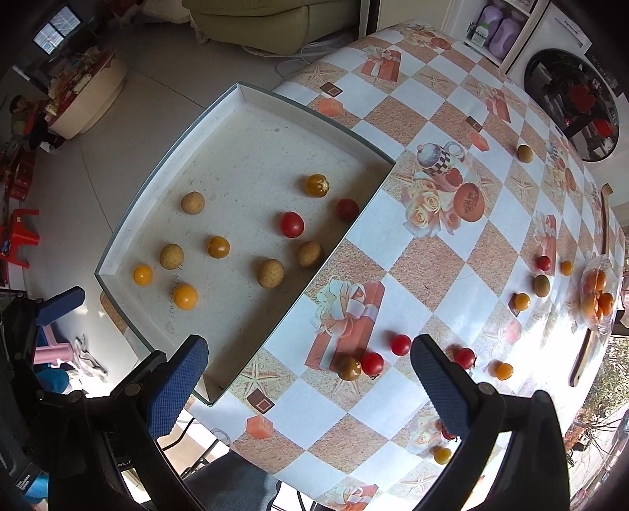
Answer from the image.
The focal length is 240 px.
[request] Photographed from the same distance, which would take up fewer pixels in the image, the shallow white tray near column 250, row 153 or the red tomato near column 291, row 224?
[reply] The red tomato.
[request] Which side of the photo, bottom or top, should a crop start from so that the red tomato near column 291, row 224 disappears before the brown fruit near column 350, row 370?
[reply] Top.
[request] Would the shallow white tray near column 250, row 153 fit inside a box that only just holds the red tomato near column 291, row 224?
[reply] No.
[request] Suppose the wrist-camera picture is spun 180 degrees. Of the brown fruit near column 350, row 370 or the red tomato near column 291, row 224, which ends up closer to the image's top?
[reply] The brown fruit.
